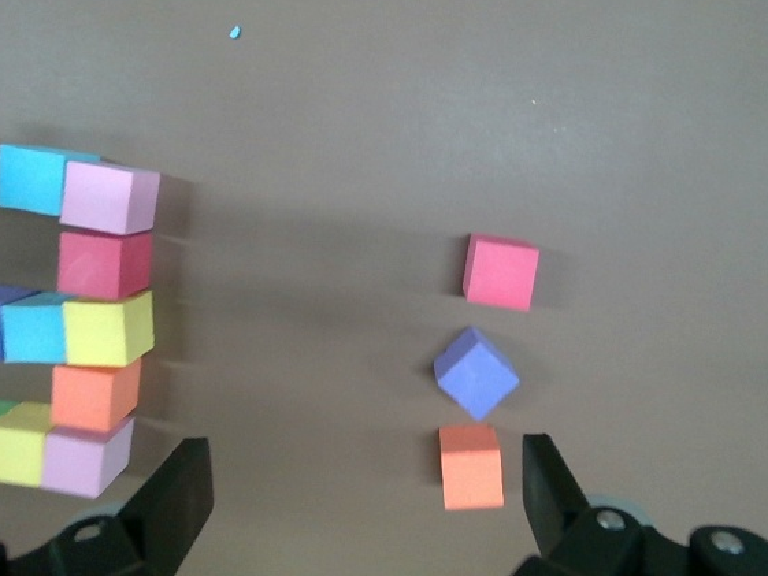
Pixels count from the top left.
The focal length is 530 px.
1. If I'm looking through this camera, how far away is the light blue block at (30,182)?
Approximately 49 cm.
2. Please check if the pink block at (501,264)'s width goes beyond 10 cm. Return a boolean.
False
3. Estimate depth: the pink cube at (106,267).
Approximately 50 cm.
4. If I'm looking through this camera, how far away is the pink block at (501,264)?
Approximately 49 cm.
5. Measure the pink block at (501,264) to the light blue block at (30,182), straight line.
Approximately 45 cm.
